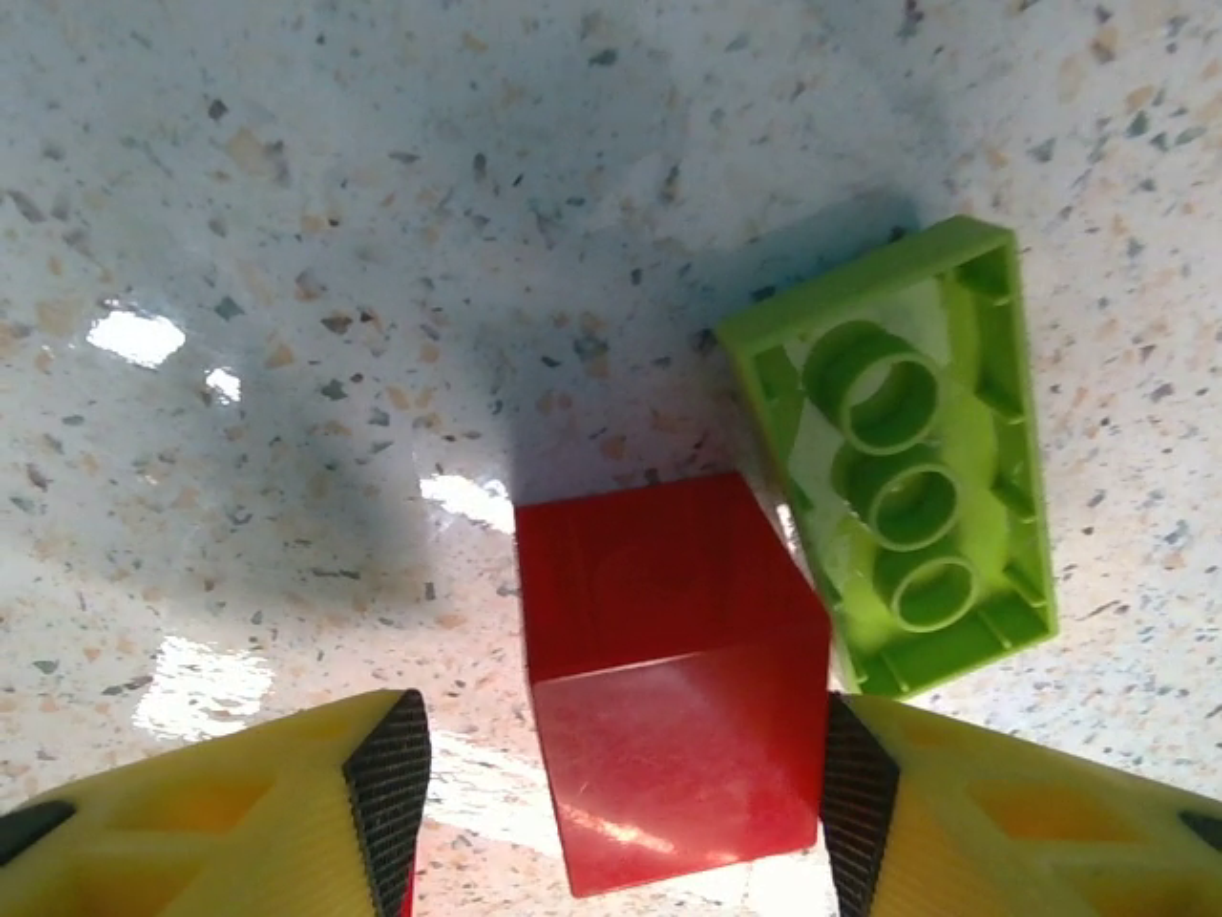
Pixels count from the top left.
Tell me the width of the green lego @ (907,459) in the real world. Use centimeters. Around 3.0 centimeters across.
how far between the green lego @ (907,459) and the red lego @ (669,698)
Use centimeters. Approximately 4.2 centimeters.
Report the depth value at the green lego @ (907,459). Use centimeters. Somewhere near 9.1 centimeters.
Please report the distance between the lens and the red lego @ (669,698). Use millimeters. Around 76 millimeters.
